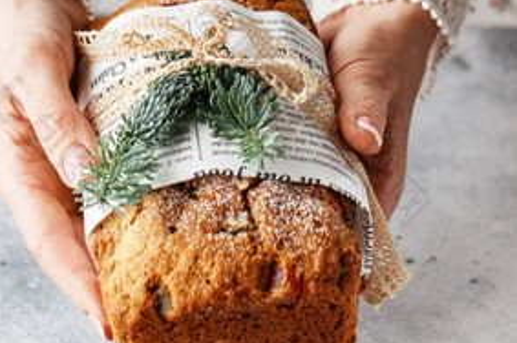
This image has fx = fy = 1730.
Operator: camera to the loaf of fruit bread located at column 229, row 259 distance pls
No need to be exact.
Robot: ~28 inches.
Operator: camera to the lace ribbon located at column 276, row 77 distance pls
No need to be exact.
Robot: ~29 inches.
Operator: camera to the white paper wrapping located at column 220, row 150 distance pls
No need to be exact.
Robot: ~28 inches.
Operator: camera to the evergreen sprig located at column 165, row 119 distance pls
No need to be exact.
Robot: ~28 inches.
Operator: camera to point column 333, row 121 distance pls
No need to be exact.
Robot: ~30 inches.
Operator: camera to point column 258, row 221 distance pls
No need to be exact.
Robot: ~28 inches.
